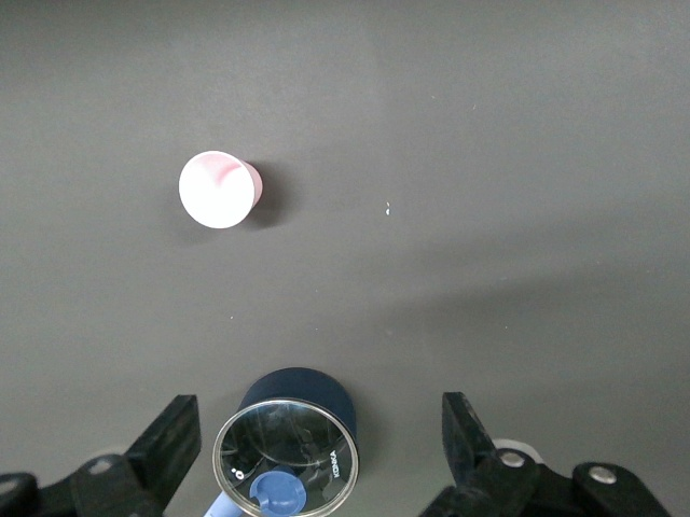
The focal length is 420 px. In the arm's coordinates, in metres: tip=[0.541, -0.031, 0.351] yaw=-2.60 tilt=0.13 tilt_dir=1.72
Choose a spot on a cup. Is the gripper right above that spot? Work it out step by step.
Cup: pixel (217, 190)
Spot straight below the gripper: (353, 255)
Error right in the picture ≈ -0.156 m
Error up in the picture ≈ 0.081 m
Picture right, in the arm's axes = (cos(yaw), sin(yaw)) = (cos(-2.60), sin(-2.60)) = (-0.857, -0.516)
Picture up, in the arm's axes = (-sin(yaw), cos(yaw)) = (0.516, -0.857)
Move = error right × picture right + error up × picture up = -0.156 × (-0.857, -0.516) + 0.081 × (0.516, -0.857) = (0.175, 0.011) m
New position = tip + move = (0.541, -0.031) + (0.175, 0.011) = (0.716, -0.020) m
Length of the move = √(0.175² + 0.011²) = 0.175 m
Lined up (within 0.02 m)? 0.175 ≥ 0.02, so no
